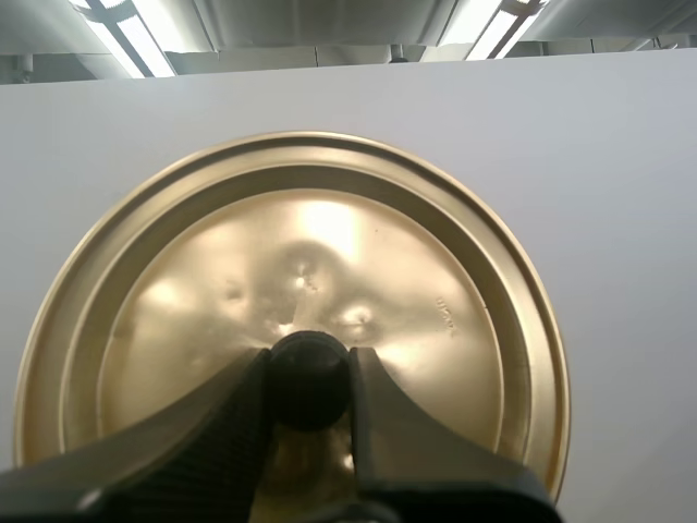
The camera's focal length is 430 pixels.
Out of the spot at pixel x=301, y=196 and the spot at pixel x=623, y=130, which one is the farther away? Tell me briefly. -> The spot at pixel x=623, y=130.
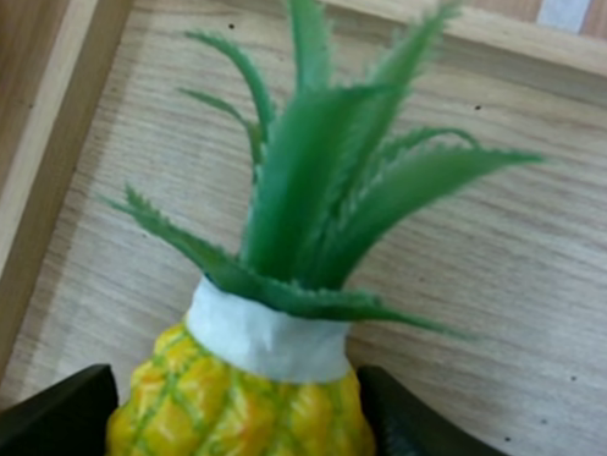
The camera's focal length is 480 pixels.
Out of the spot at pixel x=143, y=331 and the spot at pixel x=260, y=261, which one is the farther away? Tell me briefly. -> The spot at pixel x=143, y=331.
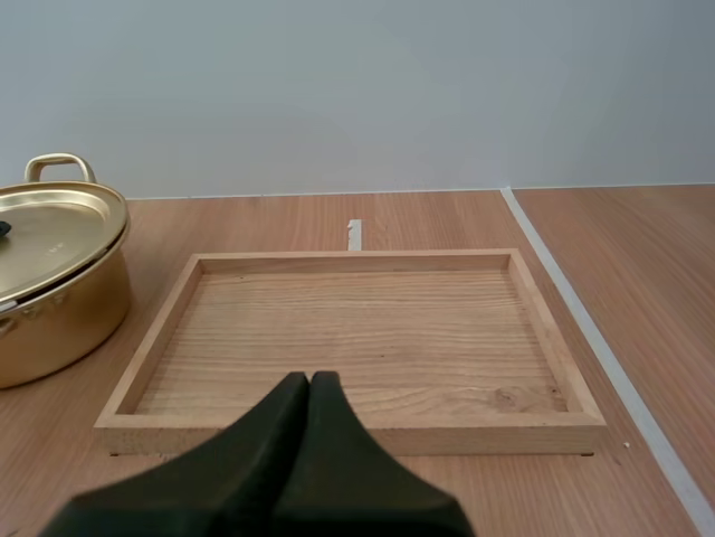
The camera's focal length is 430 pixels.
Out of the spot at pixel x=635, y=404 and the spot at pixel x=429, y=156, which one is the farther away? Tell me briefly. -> The spot at pixel x=429, y=156.
